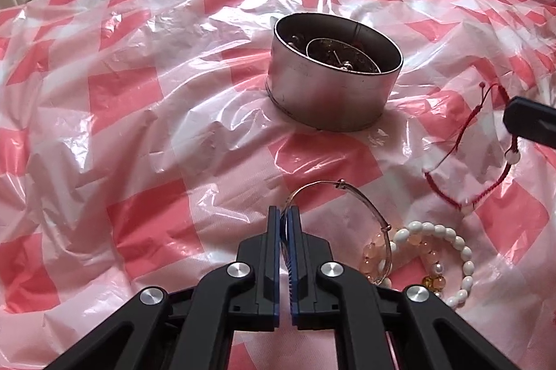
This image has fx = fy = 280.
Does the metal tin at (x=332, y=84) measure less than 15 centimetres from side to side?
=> yes
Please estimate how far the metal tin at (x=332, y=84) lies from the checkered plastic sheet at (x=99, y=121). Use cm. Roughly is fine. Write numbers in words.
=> sixteen centimetres
